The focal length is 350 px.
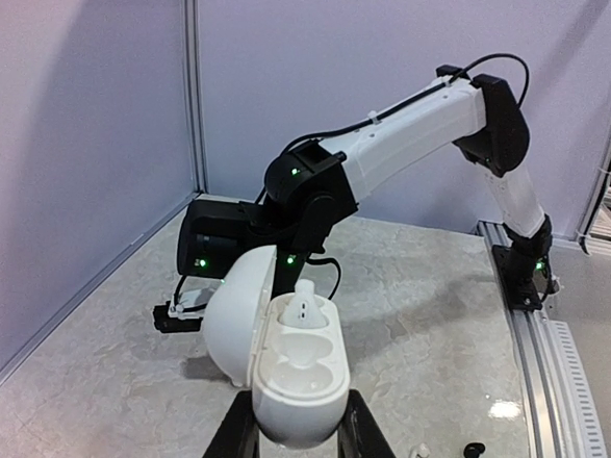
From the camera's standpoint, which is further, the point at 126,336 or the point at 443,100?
the point at 126,336

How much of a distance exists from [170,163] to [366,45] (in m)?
0.527

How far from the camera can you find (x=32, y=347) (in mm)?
418

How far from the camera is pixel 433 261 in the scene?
0.660 meters

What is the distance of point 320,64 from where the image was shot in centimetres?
72.2

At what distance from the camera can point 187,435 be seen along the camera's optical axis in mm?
347

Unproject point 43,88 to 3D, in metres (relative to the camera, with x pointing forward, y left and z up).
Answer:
(0.406, 0.397, 0.212)

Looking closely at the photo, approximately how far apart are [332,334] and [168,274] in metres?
0.572

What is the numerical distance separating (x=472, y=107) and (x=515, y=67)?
45.1cm

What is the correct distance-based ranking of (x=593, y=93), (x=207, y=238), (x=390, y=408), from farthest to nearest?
(x=593, y=93) → (x=390, y=408) → (x=207, y=238)

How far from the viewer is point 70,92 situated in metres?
0.462

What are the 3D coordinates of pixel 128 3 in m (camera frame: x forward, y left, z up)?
(0.526, 0.338, 0.433)

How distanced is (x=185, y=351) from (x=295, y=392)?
439mm

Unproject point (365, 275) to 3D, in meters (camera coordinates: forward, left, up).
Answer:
(0.622, -0.108, -0.082)

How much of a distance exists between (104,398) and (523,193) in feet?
2.068

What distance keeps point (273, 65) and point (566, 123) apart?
0.687 meters

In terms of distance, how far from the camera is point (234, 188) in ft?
3.086

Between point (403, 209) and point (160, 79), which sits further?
point (403, 209)

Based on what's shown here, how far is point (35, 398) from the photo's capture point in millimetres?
346

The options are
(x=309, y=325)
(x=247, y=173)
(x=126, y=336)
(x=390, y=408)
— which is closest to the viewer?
(x=309, y=325)

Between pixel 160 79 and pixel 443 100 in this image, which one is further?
pixel 160 79

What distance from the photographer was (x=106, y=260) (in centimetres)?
62.2

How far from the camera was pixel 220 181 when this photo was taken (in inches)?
37.07
